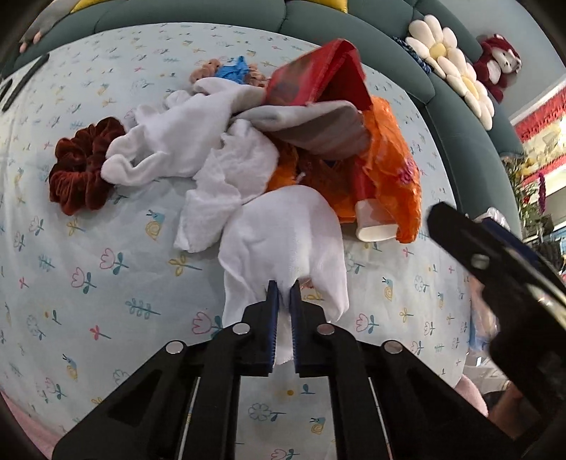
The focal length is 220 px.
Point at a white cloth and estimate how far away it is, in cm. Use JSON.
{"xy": [283, 237], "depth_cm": 11.8}
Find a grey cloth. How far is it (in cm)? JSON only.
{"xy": [331, 130], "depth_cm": 12.3}
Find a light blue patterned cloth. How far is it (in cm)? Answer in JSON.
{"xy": [148, 289], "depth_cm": 11.6}
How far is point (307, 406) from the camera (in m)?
0.122
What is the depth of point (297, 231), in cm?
11.8
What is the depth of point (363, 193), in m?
0.144
